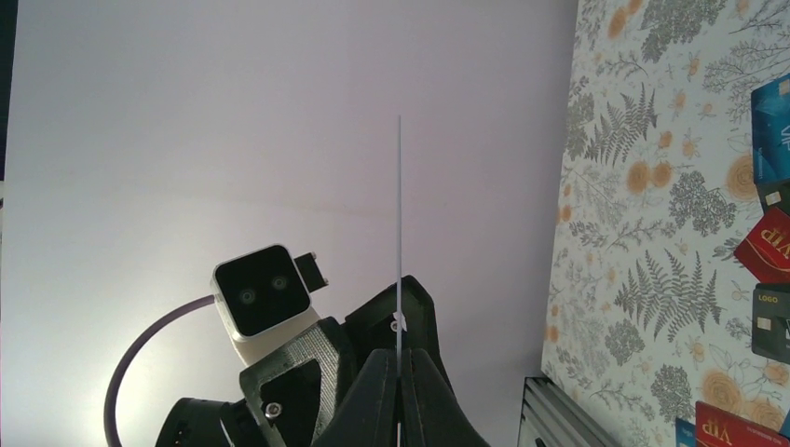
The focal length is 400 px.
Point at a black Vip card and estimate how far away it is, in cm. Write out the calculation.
Pixel: (764, 317)
Edge pixels: (770, 284), (770, 358)
Span in the image = 358 − 284 = 74 px
Physical span ≈ 5.8 cm
Depth = focal length × physical span ÷ span in the image = 400 × 5.8 ÷ 74 = 31.4 cm
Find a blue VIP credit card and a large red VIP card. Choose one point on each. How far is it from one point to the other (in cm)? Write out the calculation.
Blue VIP credit card: pixel (771, 95), depth ≈ 33.2 cm
Large red VIP card: pixel (764, 249), depth ≈ 32.6 cm
Difference across the image ≈ 12.9 cm
Depth difference = 33.2 − 32.6 = 0.6 cm
Total distance = √(difference across the image² + depth difference²) = √(12.9² + 0.6²) = 12.9 cm
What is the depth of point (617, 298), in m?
0.512
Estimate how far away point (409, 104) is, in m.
0.705
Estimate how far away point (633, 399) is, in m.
0.466
